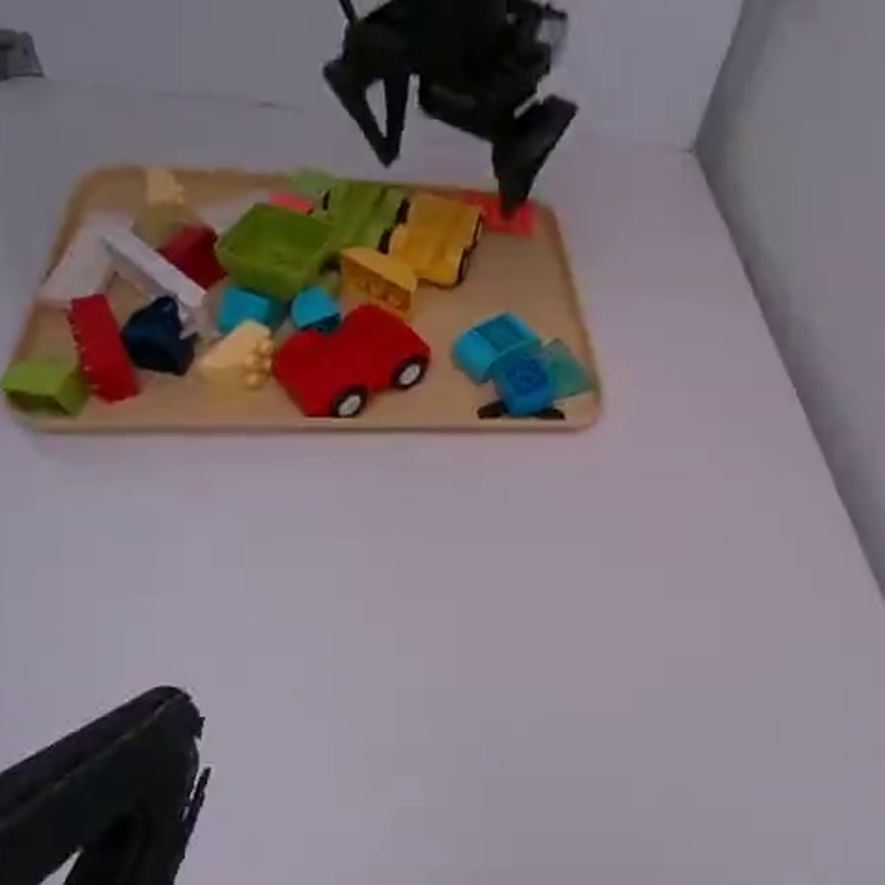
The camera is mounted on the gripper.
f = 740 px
Give the lateral move that would center the gripper on the red car located at 329,372. Roughly is fine.

Left by 0.14 metres

If the gripper were to line up with the block located at 238,363, would it shift left or right?

Left

Would a 0.56 metres advance of the TCP along its approach vector fall short of the red car located at 329,372? (Y/N)

N

Compute the distance along the gripper's forward axis from the finger tips to the block located at 238,363. Roughly is fine.

About 0.36 metres

